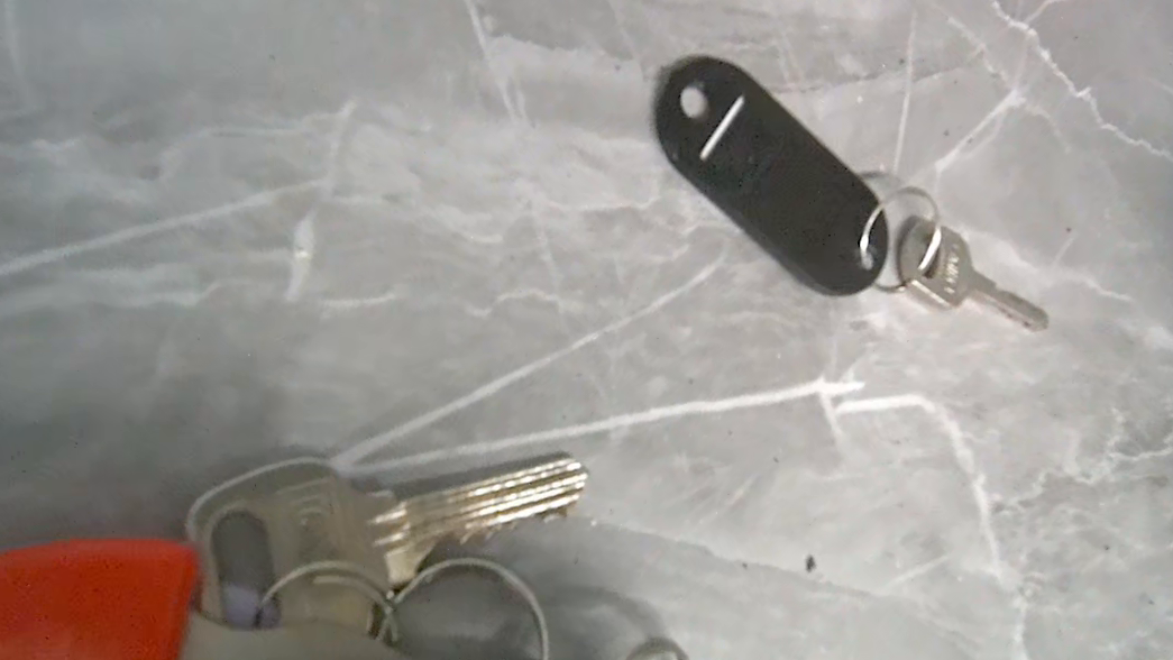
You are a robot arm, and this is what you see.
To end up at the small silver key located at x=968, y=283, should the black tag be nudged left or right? Right.
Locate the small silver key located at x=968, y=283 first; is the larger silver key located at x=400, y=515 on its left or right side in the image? Left.
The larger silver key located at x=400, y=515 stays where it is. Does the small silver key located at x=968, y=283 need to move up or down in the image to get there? Down.
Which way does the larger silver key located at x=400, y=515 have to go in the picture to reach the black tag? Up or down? Up.
